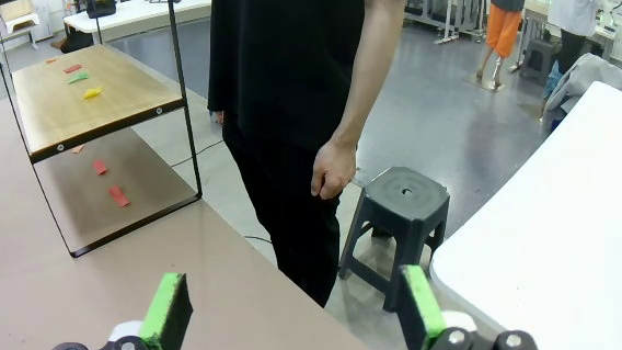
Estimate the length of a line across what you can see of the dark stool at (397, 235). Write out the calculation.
True size ≈ 26.9 cm
Opposite edges: (357, 206), (421, 253)
Size in pixels = √((421 − 357)² + (253 − 206)²) = 79 px
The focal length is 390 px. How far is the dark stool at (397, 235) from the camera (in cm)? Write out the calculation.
Depth = focal length × true size / size in pixels = 390 × 26.9 / 79 = 132.8 cm
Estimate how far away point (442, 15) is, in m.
4.46
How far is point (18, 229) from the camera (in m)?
0.52
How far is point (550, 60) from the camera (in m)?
3.05
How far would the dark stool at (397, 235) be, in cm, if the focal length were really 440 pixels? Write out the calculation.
Depth = focal length × true size / size in pixels = 440 × 26.9 / 79 = 149.8 cm
